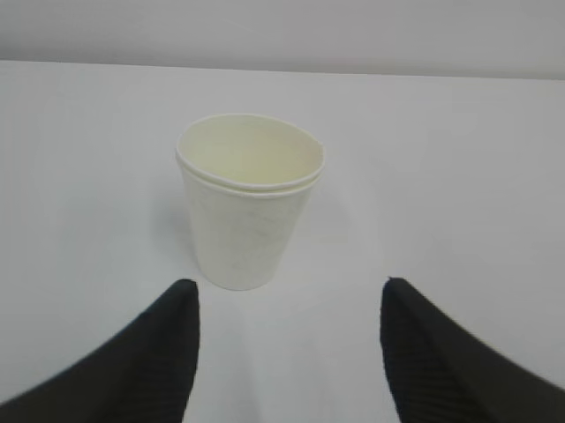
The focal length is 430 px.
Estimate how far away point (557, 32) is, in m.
0.59
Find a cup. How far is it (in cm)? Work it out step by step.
Position in the image: (252, 166)
Endpoints: (199, 265), (268, 117)
Span in the image = sqrt((268 - 199)^2 + (265 - 117)^2) = 163 px
Actual span: about 9.6 cm
Distance from the camera = focal length * actual span / span in the image = 430 * 9.6 / 163 = 25.3 cm
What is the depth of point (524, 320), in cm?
27.0
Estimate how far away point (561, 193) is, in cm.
39.1
